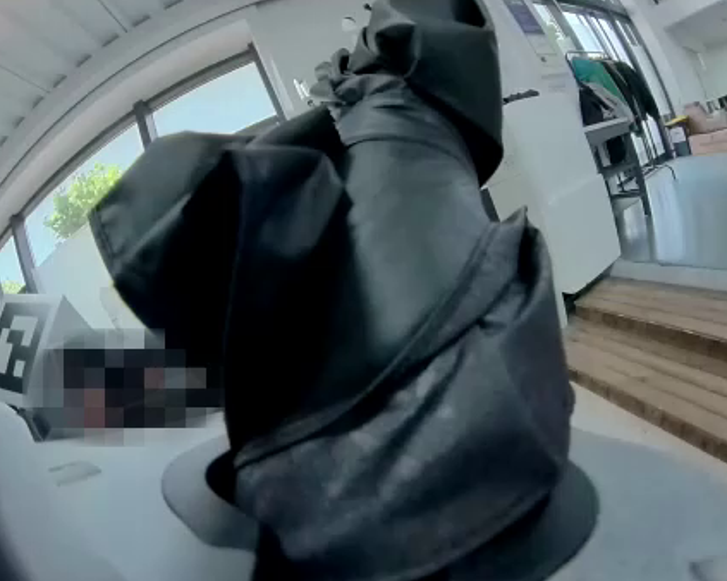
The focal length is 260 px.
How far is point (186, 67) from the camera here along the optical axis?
4.122ft

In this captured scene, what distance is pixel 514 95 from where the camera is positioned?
96.1 centimetres

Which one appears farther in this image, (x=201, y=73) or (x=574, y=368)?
(x=201, y=73)

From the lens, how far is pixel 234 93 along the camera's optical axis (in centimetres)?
146.7

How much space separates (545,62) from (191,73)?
2705 mm

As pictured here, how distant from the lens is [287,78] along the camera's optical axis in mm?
840

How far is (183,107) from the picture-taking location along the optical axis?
1437 millimetres

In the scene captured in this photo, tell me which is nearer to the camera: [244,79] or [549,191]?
[549,191]

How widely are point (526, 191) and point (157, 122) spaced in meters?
2.470

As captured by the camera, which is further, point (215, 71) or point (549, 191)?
point (215, 71)

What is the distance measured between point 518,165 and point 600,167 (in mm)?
1416

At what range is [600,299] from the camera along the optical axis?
3.499 ft

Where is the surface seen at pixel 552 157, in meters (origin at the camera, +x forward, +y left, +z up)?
(0.985, -0.916, 0.643)

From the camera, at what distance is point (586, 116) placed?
1.381 metres

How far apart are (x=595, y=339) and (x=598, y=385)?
281 millimetres

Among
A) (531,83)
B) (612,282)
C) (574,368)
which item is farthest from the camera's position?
(531,83)

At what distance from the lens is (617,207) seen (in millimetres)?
1375

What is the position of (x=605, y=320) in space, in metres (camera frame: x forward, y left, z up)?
(0.994, -1.206, -0.169)

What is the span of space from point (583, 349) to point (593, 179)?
0.900 meters

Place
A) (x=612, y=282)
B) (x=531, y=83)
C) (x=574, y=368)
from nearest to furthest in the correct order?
1. (x=574, y=368)
2. (x=612, y=282)
3. (x=531, y=83)

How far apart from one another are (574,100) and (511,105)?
51.83 inches

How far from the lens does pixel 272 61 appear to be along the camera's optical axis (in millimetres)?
819

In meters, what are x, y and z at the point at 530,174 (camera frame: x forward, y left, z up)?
(1.022, -0.790, 0.548)
